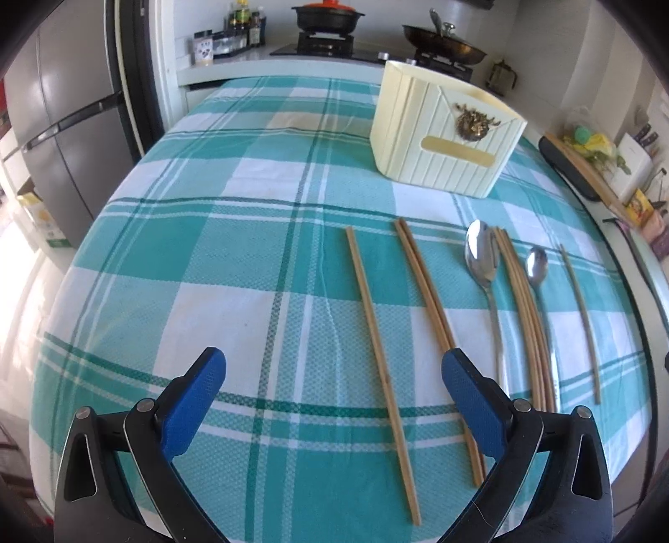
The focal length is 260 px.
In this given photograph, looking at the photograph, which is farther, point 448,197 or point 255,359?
point 448,197

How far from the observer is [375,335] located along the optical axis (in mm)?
169

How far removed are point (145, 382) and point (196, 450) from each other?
0.057 metres

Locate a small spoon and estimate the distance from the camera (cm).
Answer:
(537, 267), 21.0 cm

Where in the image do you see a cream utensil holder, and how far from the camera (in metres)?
(445,133), 0.216 metres

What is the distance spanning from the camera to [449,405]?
0.146 meters

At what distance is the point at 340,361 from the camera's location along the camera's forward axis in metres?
0.159

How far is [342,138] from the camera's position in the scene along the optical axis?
322 millimetres

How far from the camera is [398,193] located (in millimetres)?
263

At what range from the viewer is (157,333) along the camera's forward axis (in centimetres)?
15.0

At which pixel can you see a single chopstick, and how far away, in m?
(378, 359), 0.160 m

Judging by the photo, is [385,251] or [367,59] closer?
[385,251]

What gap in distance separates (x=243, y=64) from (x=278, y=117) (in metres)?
0.336

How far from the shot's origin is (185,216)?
0.699ft

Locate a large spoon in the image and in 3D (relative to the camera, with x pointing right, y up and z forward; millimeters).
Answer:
(485, 267), at (138, 8, 204)

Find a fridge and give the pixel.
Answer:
(62, 125)

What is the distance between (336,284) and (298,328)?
4.4 cm

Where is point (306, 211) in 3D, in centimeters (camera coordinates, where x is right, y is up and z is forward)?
(-2.3, 5.9, 23.0)

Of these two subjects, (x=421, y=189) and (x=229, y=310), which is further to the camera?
(x=421, y=189)

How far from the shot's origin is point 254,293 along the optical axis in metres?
0.178

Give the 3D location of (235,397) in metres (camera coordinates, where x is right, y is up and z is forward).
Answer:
(-0.058, -0.073, 0.137)

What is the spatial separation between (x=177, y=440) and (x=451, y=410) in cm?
16.0
